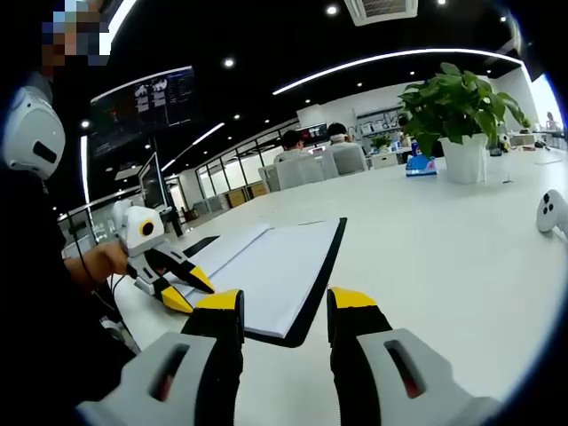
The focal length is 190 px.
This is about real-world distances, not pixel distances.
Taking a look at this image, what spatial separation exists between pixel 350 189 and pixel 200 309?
2.270 ft

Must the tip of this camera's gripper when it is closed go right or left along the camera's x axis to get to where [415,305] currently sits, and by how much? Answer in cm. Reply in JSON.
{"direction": "right", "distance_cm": 10.5}

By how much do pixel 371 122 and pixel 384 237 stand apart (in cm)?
494.5

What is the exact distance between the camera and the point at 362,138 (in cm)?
431.3

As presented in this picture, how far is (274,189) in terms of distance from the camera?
61.96 inches

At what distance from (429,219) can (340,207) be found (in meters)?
0.270

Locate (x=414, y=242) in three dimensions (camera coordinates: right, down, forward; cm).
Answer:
(18.1, 4.5, 21.3)

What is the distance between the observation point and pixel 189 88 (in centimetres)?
70.0

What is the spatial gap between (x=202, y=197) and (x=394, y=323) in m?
5.744

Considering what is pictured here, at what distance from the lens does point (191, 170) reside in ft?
16.489

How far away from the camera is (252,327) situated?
161mm

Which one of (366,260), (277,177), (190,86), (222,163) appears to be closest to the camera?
(366,260)

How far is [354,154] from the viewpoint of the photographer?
1.830 m

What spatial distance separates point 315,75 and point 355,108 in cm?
184.6

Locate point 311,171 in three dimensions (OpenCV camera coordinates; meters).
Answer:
(0.202, -0.290, 1.377)

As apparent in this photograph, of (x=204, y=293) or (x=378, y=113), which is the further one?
(x=378, y=113)

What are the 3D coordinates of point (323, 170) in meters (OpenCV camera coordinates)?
(0.287, -0.295, 1.357)

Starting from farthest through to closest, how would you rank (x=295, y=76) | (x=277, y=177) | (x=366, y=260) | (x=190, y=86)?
(x=295, y=76), (x=277, y=177), (x=190, y=86), (x=366, y=260)

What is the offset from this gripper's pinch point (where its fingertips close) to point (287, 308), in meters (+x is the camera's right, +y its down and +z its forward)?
(-0.008, 0.048, 0.050)

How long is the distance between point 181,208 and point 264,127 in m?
3.457

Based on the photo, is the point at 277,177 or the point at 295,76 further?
the point at 295,76

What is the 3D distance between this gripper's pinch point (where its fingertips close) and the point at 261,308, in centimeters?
9.1

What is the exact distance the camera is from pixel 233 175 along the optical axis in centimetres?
521.4

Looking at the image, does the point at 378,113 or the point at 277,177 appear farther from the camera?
the point at 378,113

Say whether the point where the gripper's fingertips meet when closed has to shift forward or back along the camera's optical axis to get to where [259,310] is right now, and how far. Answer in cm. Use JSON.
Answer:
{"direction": "forward", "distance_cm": 5.9}

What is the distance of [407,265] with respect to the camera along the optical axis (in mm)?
177

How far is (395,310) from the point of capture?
5.03 inches
